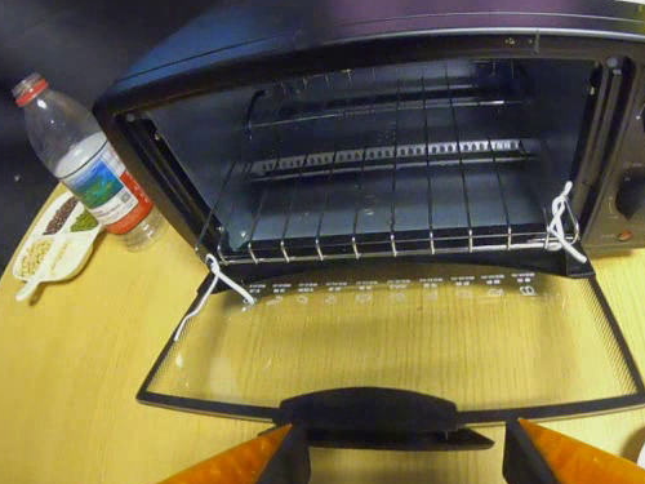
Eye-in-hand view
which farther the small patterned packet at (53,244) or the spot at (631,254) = The small patterned packet at (53,244).
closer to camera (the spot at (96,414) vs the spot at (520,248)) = The spot at (520,248).
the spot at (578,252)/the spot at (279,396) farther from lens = The spot at (279,396).
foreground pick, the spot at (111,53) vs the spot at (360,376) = The spot at (360,376).
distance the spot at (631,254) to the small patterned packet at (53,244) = 0.57 meters.
